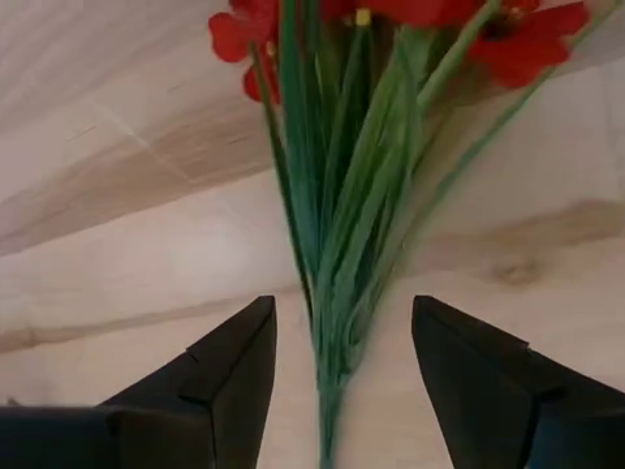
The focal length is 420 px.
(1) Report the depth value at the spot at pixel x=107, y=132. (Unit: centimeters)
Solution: It's 17.7 centimeters away.
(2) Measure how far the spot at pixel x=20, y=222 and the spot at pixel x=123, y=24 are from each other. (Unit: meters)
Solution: approx 0.124 meters
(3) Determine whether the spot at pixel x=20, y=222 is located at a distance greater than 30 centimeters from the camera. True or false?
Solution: false
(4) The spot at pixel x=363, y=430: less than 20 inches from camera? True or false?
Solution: true
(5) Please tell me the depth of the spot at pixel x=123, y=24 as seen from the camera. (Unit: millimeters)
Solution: Maybe 159 millimeters.
